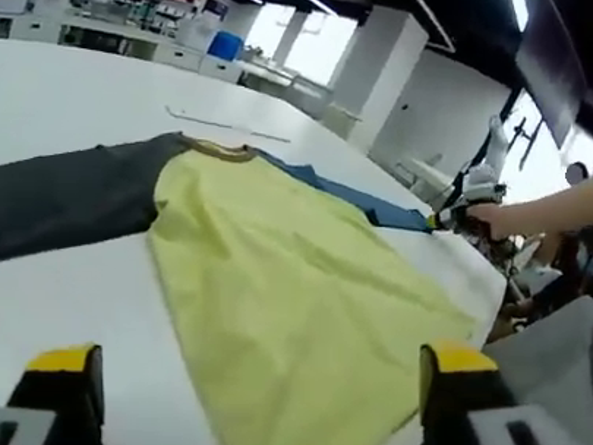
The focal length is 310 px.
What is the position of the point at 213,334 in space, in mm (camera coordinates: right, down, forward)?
(-51, 71, 180)

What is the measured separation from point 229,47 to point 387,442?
287.8 centimetres

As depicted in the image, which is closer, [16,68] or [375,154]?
[16,68]

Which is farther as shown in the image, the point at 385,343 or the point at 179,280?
the point at 385,343

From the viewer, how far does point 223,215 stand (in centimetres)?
29.1

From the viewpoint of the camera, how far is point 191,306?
0.190 m

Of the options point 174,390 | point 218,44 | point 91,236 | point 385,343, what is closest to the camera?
point 174,390

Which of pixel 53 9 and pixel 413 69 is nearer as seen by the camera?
pixel 53 9

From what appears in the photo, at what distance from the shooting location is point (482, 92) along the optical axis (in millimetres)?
3995

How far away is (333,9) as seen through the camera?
196.79 inches

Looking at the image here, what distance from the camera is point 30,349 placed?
0.339 feet

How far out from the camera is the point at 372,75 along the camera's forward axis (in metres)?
4.036

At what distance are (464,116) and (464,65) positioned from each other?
0.909 meters

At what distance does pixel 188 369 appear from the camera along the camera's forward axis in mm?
152

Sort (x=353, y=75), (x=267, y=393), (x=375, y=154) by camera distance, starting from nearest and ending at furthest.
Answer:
1. (x=267, y=393)
2. (x=353, y=75)
3. (x=375, y=154)

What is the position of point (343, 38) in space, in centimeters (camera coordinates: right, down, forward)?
(100.0, -350.5, 513.2)

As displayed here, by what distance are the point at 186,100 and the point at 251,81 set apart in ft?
9.624

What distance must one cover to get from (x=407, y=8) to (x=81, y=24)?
14.017 feet

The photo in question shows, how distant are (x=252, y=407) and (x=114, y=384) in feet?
0.253

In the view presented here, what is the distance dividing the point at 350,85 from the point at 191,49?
2.812m

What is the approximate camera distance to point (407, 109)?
4.869m

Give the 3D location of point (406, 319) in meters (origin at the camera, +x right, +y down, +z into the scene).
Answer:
(0.121, 0.104, 0.307)

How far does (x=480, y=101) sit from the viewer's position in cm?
403.3
